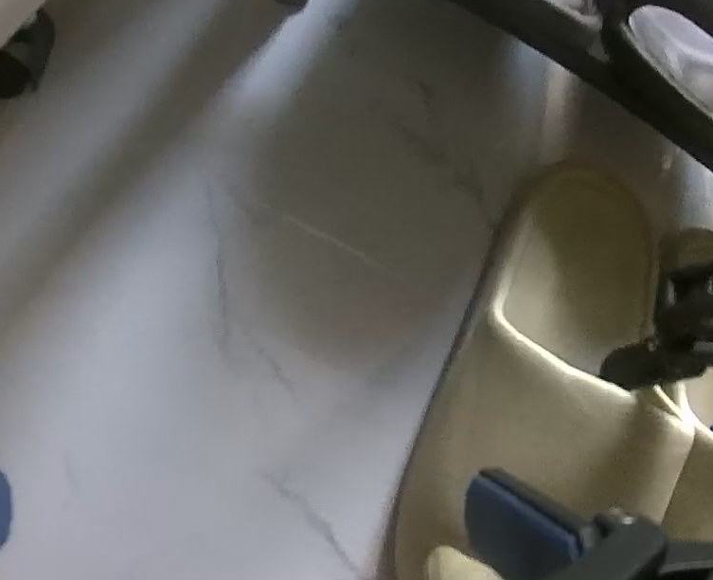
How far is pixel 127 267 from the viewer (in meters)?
0.258

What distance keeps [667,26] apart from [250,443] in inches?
11.01

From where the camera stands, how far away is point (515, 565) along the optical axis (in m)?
0.119

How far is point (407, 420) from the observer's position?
0.271 metres

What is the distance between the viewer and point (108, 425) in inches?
9.28

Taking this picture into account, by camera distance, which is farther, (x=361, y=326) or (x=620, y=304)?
(x=620, y=304)

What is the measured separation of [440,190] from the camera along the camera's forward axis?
1.026 ft

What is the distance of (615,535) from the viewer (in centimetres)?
9.3

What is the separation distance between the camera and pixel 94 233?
0.258 m

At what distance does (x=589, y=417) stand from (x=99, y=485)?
0.173 metres

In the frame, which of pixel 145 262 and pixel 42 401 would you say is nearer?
pixel 42 401

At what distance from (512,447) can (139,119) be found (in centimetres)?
19.8

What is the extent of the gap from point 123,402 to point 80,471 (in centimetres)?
3.0

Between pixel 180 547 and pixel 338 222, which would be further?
pixel 338 222

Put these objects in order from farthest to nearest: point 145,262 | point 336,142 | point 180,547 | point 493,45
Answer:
point 493,45
point 336,142
point 145,262
point 180,547

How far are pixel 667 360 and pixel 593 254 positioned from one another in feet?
0.360

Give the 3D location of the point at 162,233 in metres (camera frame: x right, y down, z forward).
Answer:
(-0.075, -0.022, 0.267)

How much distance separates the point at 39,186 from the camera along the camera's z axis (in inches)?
10.14

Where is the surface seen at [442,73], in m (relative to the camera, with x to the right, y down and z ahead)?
(0.046, -0.107, 0.339)

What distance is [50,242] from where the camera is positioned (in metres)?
0.252

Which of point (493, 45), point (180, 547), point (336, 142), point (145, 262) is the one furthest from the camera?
point (493, 45)

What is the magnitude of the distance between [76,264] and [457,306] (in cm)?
15.6

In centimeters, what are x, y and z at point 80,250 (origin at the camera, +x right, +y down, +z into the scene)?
(-10.5, -1.6, 25.4)
